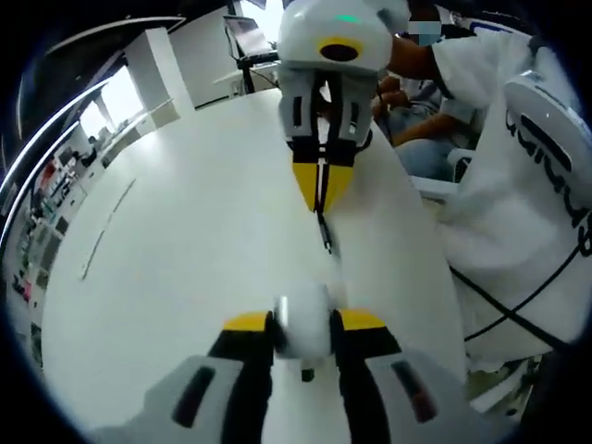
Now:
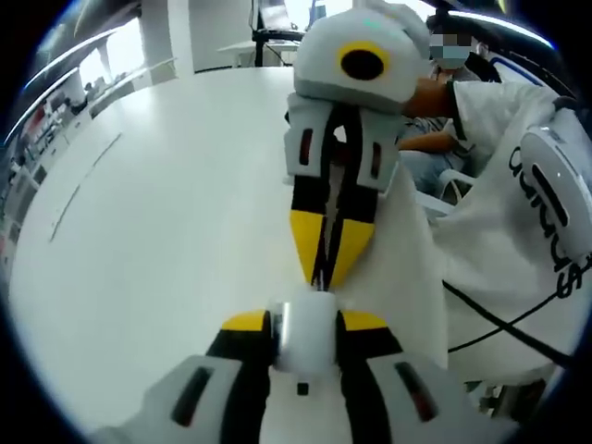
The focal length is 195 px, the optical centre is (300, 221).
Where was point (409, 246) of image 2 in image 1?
[406, 230]
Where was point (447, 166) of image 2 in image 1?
[453, 146]
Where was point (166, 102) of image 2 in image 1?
[173, 141]
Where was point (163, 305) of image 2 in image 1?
[186, 313]
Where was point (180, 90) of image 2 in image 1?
[183, 128]
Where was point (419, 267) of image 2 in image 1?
[420, 249]
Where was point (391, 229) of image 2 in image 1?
[386, 218]
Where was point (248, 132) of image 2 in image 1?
[247, 157]
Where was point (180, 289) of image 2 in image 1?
[200, 298]
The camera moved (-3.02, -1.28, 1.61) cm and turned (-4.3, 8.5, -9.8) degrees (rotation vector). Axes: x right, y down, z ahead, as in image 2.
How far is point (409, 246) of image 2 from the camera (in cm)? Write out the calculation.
Same point in image 1: (406, 230)
Lens distortion: too large to triangulate
Estimated depth: about 16.6 cm
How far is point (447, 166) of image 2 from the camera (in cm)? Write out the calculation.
Same point in image 1: (453, 146)
Lens distortion: too large to triangulate
Estimated depth: about 58.7 cm
